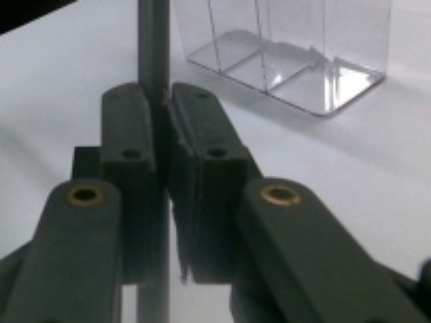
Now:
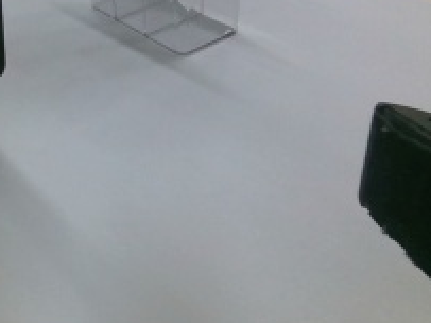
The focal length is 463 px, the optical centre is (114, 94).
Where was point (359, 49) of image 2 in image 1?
out of view
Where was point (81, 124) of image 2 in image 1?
hidden
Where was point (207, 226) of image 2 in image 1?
out of view
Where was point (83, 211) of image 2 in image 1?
out of view
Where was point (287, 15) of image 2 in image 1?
out of view
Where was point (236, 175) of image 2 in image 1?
out of view
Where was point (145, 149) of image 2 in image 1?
hidden
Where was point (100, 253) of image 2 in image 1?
out of view
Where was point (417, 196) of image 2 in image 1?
on the gripper
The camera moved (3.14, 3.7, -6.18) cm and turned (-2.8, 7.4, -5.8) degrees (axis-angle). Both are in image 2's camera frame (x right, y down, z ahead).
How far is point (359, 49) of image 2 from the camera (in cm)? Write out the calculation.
Same point in image 1: out of view, so can't triangulate
Estimated depth ~ 31.2 cm
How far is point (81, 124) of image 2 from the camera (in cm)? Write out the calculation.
Same point in image 1: hidden, so can't triangulate
Estimated depth ~ 27.4 cm
